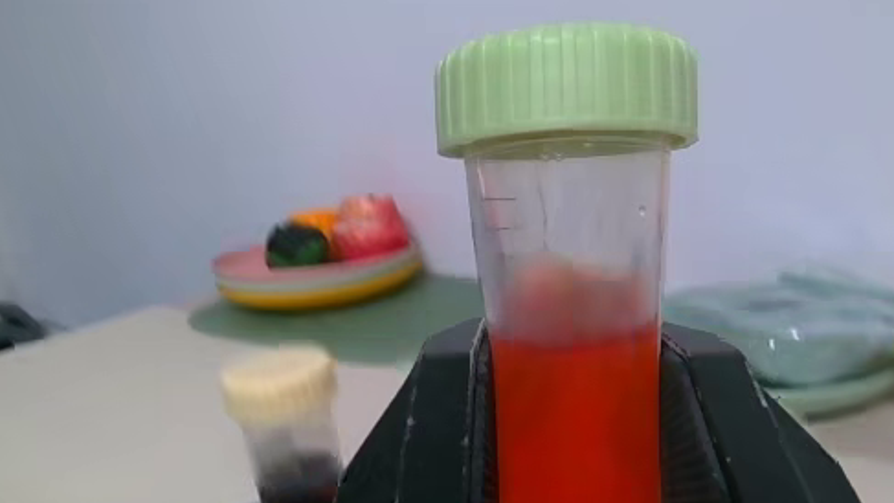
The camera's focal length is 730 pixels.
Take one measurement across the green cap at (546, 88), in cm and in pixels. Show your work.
Actual span ≈ 2.9 cm
Endpoints: (437, 94), (697, 81)
Span in the image = √((697 − 437)² + (94 − 81)²) = 260 px
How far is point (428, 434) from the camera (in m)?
0.072
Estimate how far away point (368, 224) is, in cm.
74.5
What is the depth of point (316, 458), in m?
0.222
